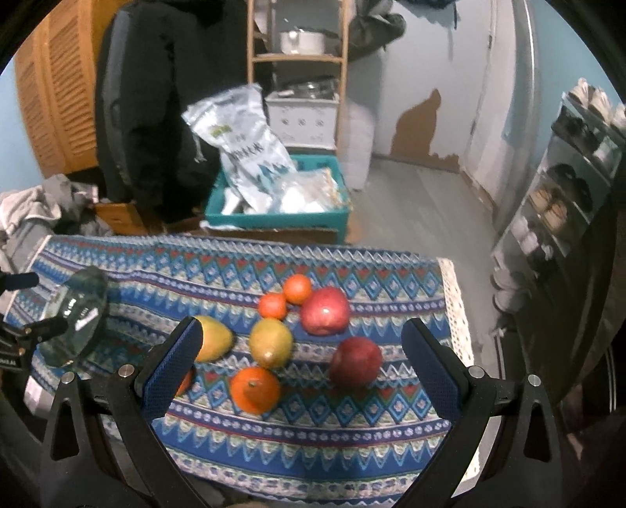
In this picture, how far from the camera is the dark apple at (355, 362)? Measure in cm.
26.8 centimetres

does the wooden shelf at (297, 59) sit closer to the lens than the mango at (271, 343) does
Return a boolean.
false

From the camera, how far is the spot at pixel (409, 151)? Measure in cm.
145.3 centimetres

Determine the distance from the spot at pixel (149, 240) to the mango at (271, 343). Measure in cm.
37.1 centimetres

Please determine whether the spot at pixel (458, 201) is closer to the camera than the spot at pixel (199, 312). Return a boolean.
false

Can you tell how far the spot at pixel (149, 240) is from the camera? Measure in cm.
45.6 centimetres

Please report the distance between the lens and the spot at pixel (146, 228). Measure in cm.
89.8 centimetres

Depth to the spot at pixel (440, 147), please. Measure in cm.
137.8 centimetres

